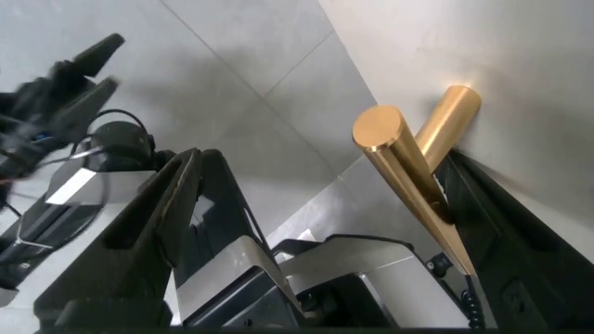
distance from camera to pixel <142, 23>? Answer in a sentence. Answer: The camera is 471 mm from pixel <142, 23>.
how much deeper in the frame is pixel <327, 93> than pixel <43, 48>
Tell me briefly. Answer: Something like 229 mm.
Which object lies further away from the lens, pixel <234, 146> or pixel <137, 96>? Answer in a sentence. Answer: It's pixel <234, 146>.
What's the camera's distance to pixel <45, 66>? Answer in a sentence. Answer: Pixel <45, 66> sits about 460 mm away.
the depth at pixel <261, 160>? Tell me briefly. Answer: 720 mm or so.
Based on this photo, what's the distance between pixel <45, 66> and pixel <137, 96>? Tell me briefly. Answer: Best guess: 131 mm.
